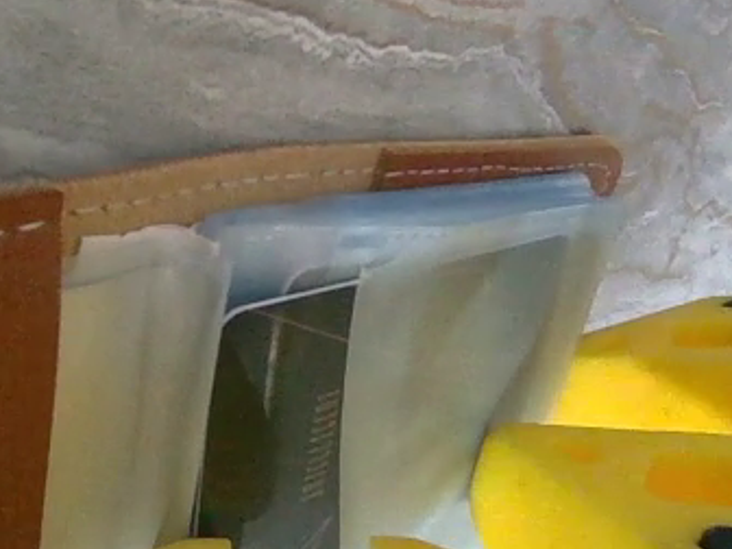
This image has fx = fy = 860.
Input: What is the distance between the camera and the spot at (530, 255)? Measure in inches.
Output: 4.7 in
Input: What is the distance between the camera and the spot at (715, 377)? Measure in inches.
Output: 5.1 in
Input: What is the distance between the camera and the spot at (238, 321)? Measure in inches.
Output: 3.2 in
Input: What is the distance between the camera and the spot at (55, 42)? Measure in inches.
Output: 2.5 in
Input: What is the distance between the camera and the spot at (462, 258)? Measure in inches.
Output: 4.2 in
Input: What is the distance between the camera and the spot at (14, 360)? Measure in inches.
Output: 2.5 in
